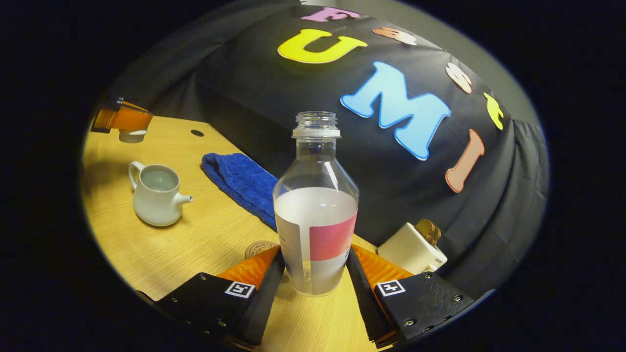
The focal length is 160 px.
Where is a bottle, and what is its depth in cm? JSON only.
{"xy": [316, 189], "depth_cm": 8.2}
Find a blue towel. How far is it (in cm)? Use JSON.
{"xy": [242, 179], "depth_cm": 35.2}
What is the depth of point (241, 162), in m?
0.403
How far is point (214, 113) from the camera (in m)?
0.527
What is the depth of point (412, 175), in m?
0.417
